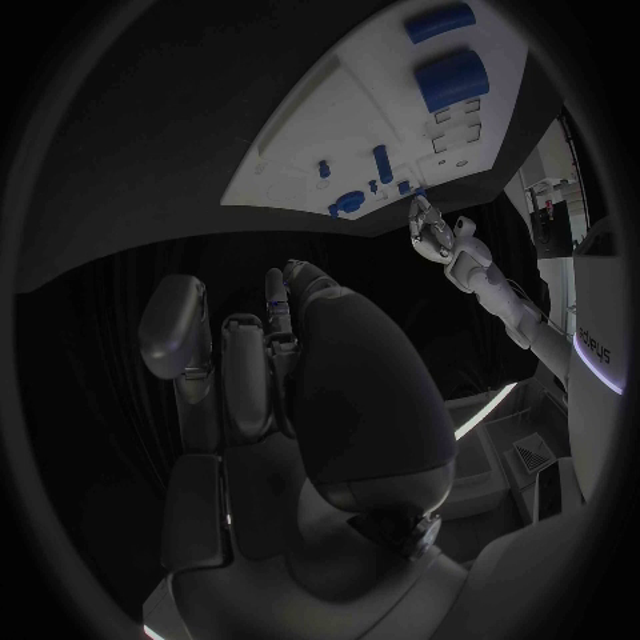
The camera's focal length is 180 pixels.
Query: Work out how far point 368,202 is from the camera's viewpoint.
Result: Maybe 0.428 meters.
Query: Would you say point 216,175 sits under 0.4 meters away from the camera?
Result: Yes
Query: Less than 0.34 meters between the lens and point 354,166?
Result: Yes
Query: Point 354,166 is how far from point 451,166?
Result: Roughly 0.246 meters.
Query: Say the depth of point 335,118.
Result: About 0.139 meters.
